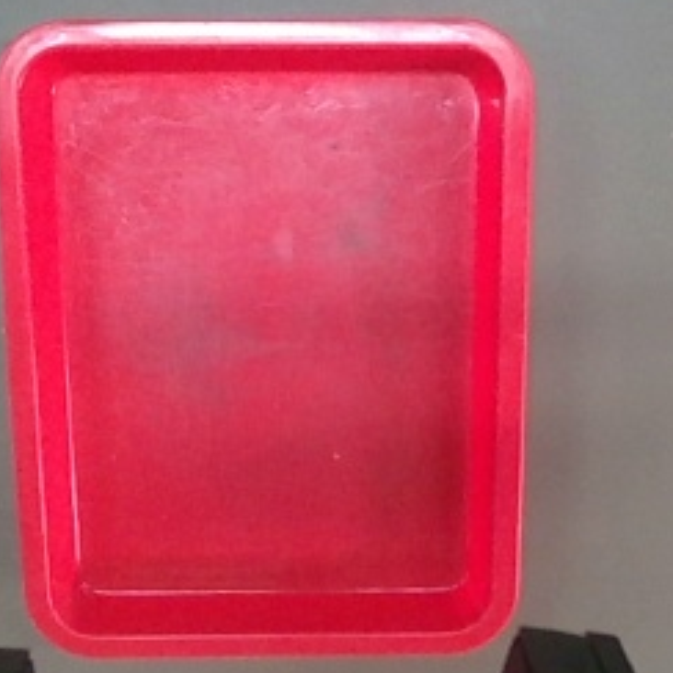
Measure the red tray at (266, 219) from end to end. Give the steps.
True size ≈ 32.7 cm
Edge pixels: (262, 23), (262, 652)
Size in the image = 652 − 23 = 629 px
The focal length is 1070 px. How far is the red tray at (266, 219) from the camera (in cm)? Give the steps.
Depth = focal length × true size / size in the image = 1070 × 32.7 / 629 = 55.6 cm
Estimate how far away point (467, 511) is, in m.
0.588
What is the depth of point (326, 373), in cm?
57.5
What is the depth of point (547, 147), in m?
0.553
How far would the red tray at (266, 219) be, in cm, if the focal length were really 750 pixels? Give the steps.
Depth = focal length × true size / size in the image = 750 × 32.7 / 629 = 39.0 cm
